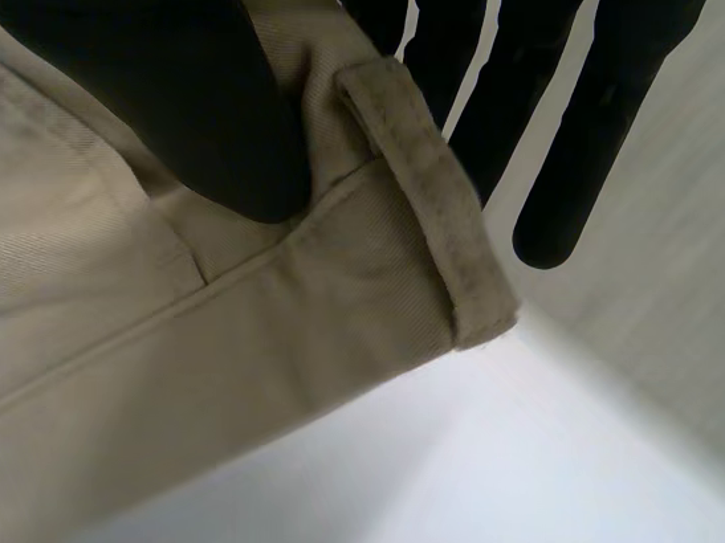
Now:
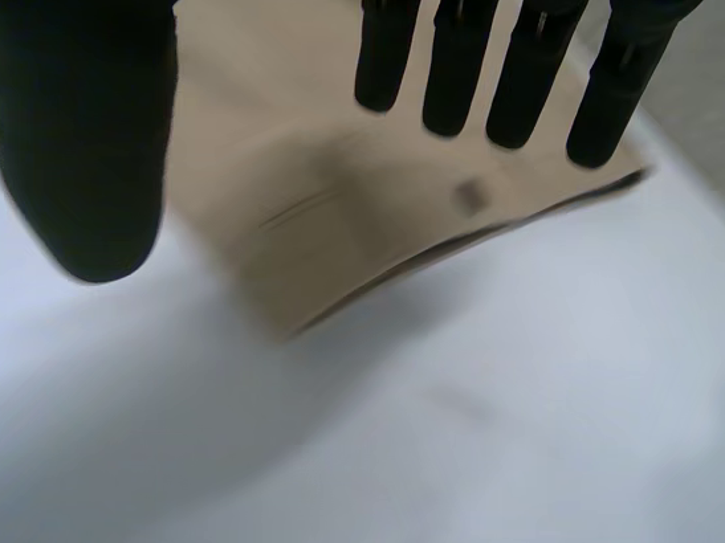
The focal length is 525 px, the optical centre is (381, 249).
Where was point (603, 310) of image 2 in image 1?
out of view
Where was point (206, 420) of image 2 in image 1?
out of view
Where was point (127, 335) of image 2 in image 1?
out of view
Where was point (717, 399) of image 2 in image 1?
out of view
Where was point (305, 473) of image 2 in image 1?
out of view
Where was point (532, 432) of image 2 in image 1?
out of view
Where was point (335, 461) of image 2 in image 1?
out of view
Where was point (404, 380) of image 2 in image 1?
out of view
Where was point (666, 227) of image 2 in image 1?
[516, 439]
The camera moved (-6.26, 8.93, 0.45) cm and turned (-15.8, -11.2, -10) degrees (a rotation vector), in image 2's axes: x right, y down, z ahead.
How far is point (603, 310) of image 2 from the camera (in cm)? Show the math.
Match in image 1: out of view, so can't triangulate
Depth: about 33.8 cm
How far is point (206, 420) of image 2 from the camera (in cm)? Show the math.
Match in image 1: out of view, so can't triangulate
Depth: about 17.1 cm
